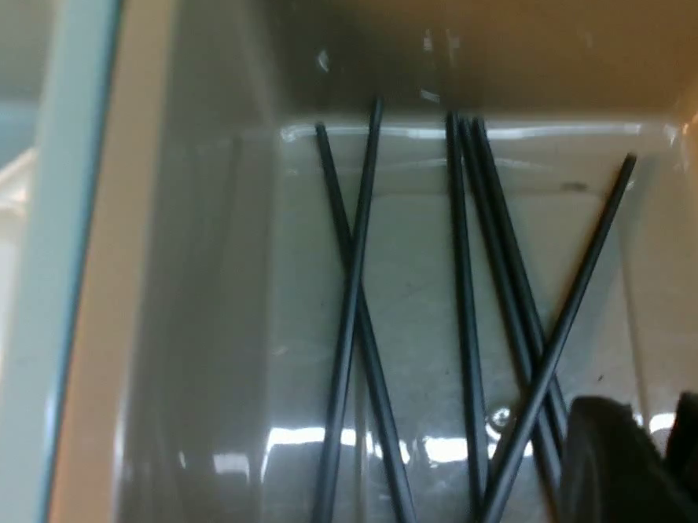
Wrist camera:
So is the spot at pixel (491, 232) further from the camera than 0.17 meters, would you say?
yep
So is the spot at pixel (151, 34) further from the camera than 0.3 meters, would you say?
nope
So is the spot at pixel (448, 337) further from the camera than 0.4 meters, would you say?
nope
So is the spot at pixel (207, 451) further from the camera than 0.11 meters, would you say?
yep
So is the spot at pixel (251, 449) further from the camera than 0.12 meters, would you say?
yep
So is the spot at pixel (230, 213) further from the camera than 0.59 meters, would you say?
nope
